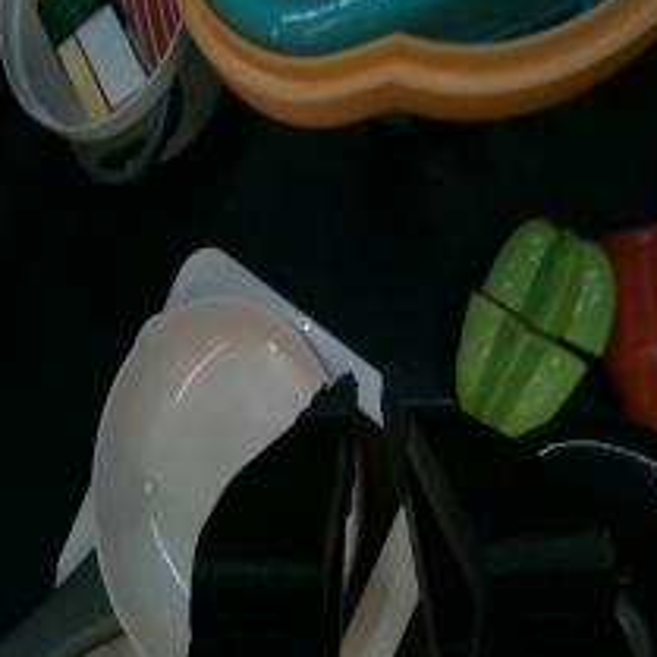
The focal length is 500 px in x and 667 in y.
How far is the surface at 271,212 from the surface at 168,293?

6.7 cm

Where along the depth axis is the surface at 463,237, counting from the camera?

23.1 cm

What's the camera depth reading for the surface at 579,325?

18.0 cm

